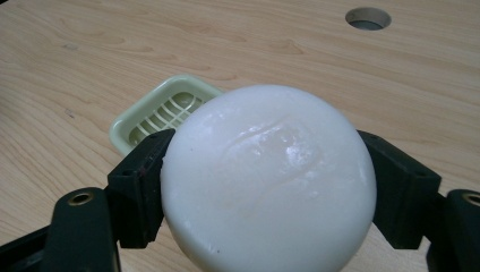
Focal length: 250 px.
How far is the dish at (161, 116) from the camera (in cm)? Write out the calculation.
Real size: about 8.3 cm
Edges: (114, 147), (200, 81)
Size in pixels = sqrt((200 - 114)^2 + (147 - 81)^2) = 108 px
Depth = focal length * real size / size in pixels = 250 * 8.3 / 108 = 19.2 cm
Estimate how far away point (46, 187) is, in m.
0.199
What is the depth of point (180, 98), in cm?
21.5
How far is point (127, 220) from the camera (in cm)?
6.8
